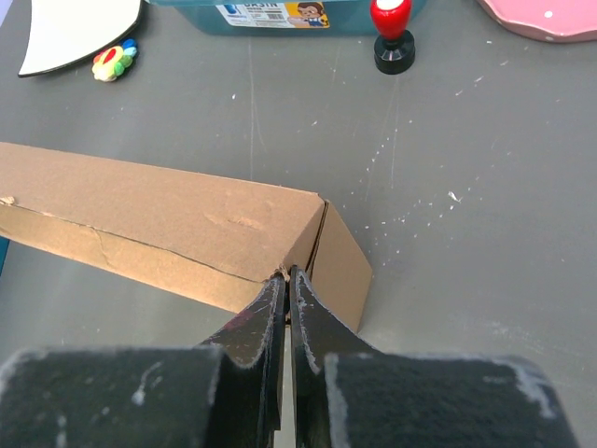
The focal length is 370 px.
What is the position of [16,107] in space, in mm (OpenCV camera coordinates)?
(-437, -185, 560)

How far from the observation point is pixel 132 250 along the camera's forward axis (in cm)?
16.6

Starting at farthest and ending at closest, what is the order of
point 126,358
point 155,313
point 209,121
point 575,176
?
point 209,121, point 155,313, point 575,176, point 126,358

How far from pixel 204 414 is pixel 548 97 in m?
0.397

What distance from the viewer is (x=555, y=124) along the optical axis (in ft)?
1.038

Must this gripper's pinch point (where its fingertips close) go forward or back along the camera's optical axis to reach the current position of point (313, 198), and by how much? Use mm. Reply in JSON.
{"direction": "forward", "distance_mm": 20}

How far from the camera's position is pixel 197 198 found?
0.178m

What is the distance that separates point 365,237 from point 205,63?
0.308m

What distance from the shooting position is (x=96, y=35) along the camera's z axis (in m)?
0.519

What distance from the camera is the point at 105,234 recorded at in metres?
0.169

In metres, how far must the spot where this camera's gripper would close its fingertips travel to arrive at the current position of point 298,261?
0.011

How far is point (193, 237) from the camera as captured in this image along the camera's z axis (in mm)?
158

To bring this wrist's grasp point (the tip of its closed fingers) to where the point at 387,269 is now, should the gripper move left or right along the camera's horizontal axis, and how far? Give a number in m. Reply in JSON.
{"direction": "right", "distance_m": 0.084}

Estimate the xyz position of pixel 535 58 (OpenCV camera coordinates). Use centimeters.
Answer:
(22.2, -15.7, 33.7)

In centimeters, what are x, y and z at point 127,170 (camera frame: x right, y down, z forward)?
(-9.7, -3.2, 20.6)

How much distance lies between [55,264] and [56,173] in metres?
0.296

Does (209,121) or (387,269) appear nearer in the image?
(387,269)

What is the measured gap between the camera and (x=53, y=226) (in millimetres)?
187

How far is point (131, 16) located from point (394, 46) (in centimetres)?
37.2

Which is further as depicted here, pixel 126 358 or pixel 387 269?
pixel 387 269

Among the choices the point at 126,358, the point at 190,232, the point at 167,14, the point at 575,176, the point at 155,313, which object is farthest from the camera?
the point at 167,14

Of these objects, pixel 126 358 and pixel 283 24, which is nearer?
pixel 126 358

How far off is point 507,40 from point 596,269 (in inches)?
8.90

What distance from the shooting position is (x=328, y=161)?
373 mm

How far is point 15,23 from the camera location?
623 millimetres

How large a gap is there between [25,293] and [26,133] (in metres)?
0.245

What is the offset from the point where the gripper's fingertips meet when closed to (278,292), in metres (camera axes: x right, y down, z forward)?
(-0.003, 0.001, -0.032)
